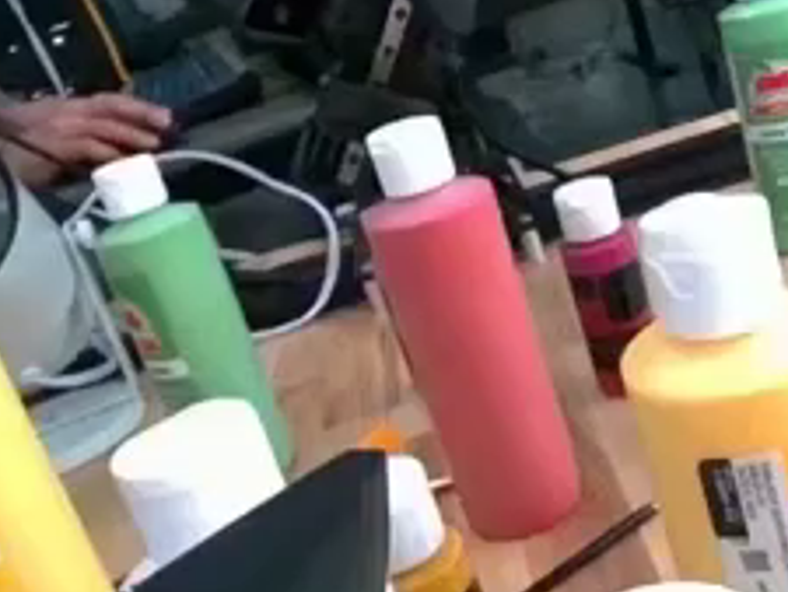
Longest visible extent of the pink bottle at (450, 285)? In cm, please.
16.7 centimeters.
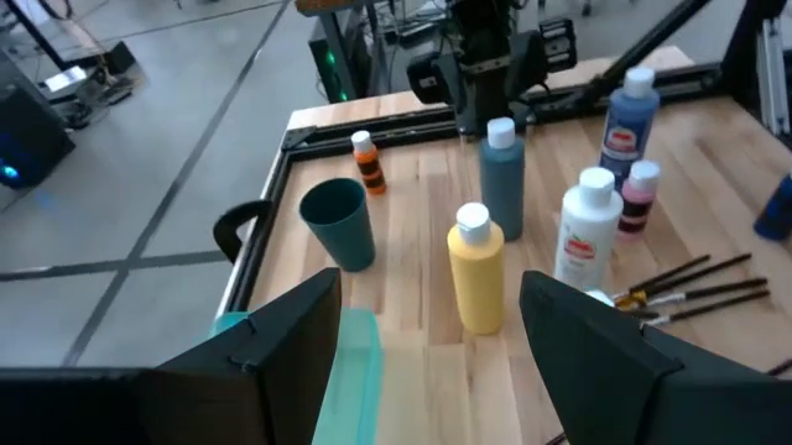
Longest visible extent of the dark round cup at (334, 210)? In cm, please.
11.6 centimeters.
